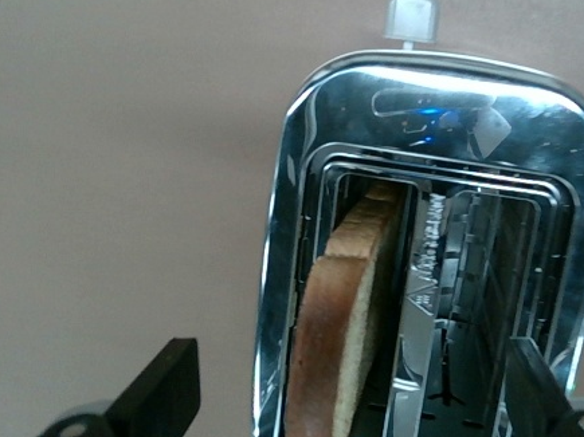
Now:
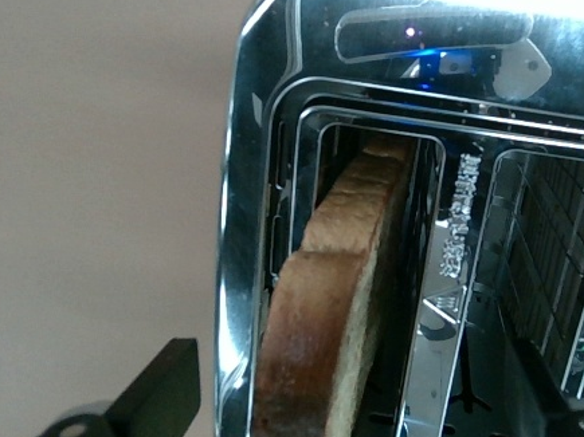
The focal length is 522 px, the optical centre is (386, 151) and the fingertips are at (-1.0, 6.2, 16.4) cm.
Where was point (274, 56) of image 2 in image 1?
[308, 129]
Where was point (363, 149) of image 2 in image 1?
[365, 195]
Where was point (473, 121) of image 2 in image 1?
[439, 172]
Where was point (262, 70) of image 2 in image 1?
[300, 138]
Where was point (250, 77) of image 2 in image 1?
[292, 142]
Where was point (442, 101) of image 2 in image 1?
[420, 158]
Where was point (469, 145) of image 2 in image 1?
[436, 187]
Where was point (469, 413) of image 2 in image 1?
[447, 406]
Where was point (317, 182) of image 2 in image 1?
[334, 214]
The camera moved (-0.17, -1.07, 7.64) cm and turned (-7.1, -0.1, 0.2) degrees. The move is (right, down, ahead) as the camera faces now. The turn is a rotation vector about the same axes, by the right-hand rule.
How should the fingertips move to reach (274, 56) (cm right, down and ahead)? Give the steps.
Match in image 1: (308, 129)
Lens distortion: small
Without the rotation = (308, 129) rotated by (7.1, 0.1, -0.2) degrees = (308, 64)
Shift in x = 308 - 274 = 34 px
Pixels from centre = 308 - 386 = -78 px
Depth = (focal length * move right - pixels from centre * move ahead) / shift = (522 * (-0.17) - (-78) * 7.64) / 34 = (-88.74 - (-595.92)) / 34 = 507.18 / 34 = 14.9 cm
Right of the camera = (x - centre x) * depth / focal length = (274 - 386) * 14.9 / 522 = -3.2 cm
Down from the camera = (y - centre y) * depth / focal length = (56 - 151) * 14.9 / 522 = -2.7 cm
From the fingertips = (right, down, depth) - fingertips = (-3.2, -2.7, 14.9) - (-1.0, 6.2, 16.4) = (-2.2, -8.9, -1.5) cm
Between the fingers? no
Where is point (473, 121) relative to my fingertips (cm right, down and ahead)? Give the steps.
Match in image 1: (439, 172)
Lens distortion: small
Without the rotation = (439, 172) rotated by (7.1, 0.1, -0.2) degrees = (440, 107)
Shift in x = 440 - 473 = -33 px
Pixels from centre = 440 - 386 = 54 px
Depth = (focal length * move right - pixels from centre * move ahead) / shift = (522 * (-0.17) - 54 * 7.64) / (-33) = (-88.74 - 412.56) / (-33) = -501.3 / (-33) = 15.2 cm
Right of the camera = (x - centre x) * depth / focal length = (473 - 386) * 15.2 / 522 = 2.5 cm
Down from the camera = (y - centre y) * depth / focal length = (121 - 151) * 15.2 / 522 = -0.9 cm
From the fingertips = (right, down, depth) - fingertips = (2.5, -0.9, 15.2) - (-1.0, 6.2, 16.4) = (3.5, -7.1, -1.2) cm
Between the fingers? no
